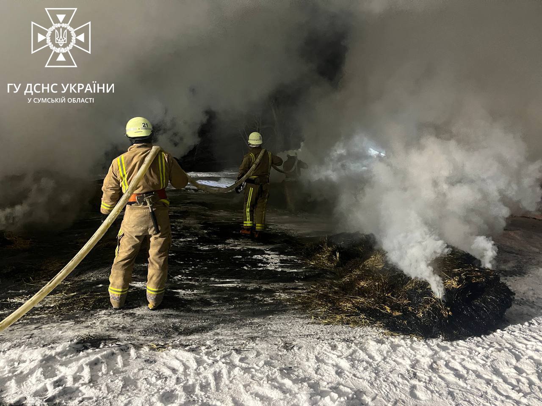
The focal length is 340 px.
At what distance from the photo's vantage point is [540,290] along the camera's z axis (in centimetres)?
428

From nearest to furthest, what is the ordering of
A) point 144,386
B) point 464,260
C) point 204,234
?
point 144,386 → point 464,260 → point 204,234

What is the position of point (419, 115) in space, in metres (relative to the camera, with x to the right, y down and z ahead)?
(2.16, -1.27, 4.98)

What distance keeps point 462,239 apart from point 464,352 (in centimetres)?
186

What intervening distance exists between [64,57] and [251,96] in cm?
555

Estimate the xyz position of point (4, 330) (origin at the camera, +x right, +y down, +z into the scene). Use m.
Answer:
(-2.27, 1.09, 2.93)

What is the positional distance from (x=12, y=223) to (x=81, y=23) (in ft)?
11.7

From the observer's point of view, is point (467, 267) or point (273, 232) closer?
point (467, 267)

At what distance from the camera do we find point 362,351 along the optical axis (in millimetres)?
2871

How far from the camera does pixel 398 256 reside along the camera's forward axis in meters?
4.31

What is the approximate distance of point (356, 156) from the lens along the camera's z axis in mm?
10852

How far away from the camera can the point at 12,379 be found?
90.4 inches

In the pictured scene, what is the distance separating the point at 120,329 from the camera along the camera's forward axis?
3.04 meters

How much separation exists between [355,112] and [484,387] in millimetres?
6628

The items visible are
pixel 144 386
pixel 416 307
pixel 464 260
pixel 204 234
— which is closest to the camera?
pixel 144 386

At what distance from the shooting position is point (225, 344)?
9.50ft

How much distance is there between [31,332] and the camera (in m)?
2.92

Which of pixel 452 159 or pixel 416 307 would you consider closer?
pixel 416 307

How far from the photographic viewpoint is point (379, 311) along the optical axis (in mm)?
3514

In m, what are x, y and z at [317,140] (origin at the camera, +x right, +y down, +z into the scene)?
(1.58, -2.12, 11.61)

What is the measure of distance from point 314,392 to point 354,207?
591 cm

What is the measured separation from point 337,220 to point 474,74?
14.4ft
